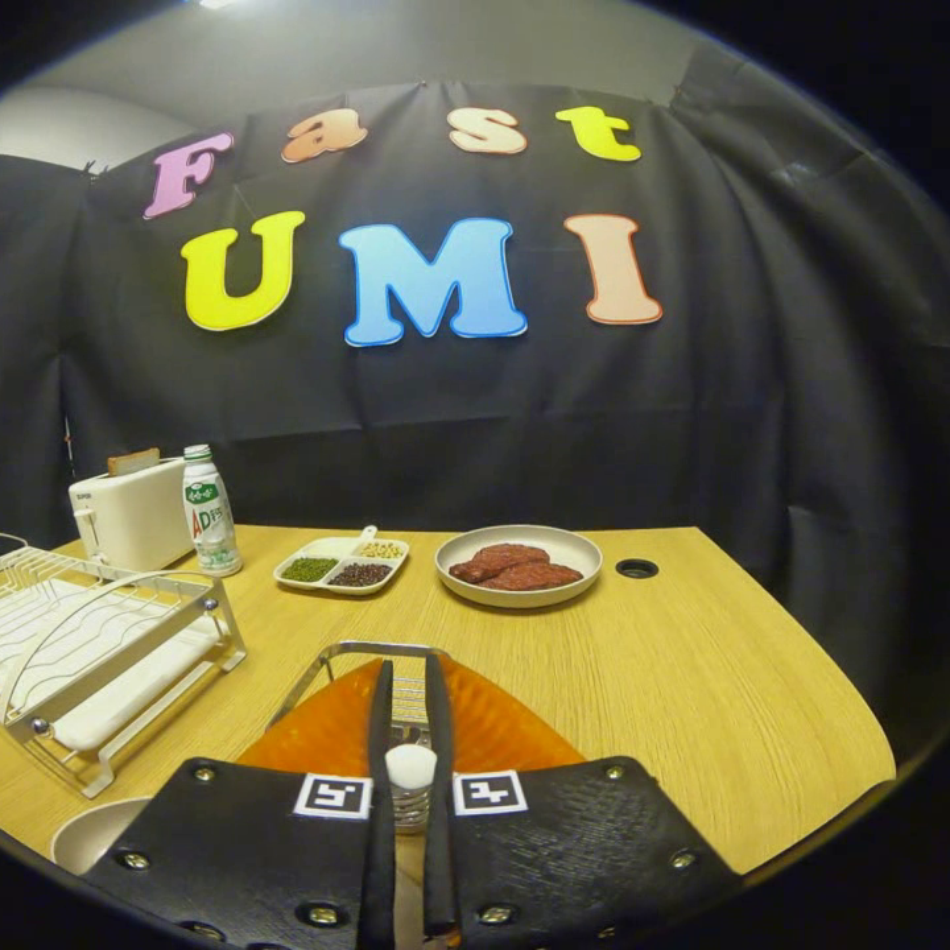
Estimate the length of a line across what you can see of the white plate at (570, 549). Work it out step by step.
True size ≈ 20.5 cm
Edge pixels: (437, 566), (601, 566)
Size in pixels = 601 - 437 = 164 px
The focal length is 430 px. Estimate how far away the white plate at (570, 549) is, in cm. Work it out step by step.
Distance = focal length × true size / size in pixels = 430 × 20.5 / 164 = 53.8 cm
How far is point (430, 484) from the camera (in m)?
0.832
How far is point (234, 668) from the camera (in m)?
0.339
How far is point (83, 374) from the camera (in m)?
0.806
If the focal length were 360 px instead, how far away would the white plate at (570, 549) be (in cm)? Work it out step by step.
Distance = focal length × true size / size in pixels = 360 × 20.5 / 164 = 45.0 cm
